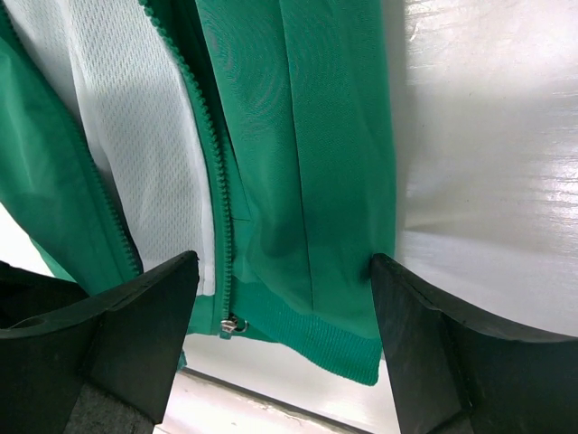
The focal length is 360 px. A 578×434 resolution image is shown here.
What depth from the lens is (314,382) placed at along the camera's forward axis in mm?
248

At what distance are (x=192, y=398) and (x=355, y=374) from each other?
224mm

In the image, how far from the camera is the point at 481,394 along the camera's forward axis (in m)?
0.06

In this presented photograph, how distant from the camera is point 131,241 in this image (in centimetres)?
21.8

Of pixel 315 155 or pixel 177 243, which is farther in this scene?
pixel 177 243

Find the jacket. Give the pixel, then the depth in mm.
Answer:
(298, 136), 133 mm

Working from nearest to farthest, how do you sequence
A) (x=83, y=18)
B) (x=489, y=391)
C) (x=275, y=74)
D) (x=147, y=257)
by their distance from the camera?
(x=489, y=391), (x=275, y=74), (x=83, y=18), (x=147, y=257)

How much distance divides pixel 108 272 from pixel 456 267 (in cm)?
19.8

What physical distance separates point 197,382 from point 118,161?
0.23 m

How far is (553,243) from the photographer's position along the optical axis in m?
0.14

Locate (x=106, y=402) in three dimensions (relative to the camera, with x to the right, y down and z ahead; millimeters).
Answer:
(-43, 43, 79)

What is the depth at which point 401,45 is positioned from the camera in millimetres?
127

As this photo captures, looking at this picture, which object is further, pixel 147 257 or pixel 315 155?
pixel 147 257

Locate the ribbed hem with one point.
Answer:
(316, 342)

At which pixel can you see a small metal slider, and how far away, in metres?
(231, 324), 0.226 metres

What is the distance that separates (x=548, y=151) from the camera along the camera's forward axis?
0.12 m

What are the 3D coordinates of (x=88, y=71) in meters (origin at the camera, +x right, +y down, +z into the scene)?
(-0.103, -0.070, 0.173)

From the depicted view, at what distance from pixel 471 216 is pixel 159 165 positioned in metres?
0.15

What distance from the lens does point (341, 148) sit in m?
0.13

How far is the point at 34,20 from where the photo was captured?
18.7 cm
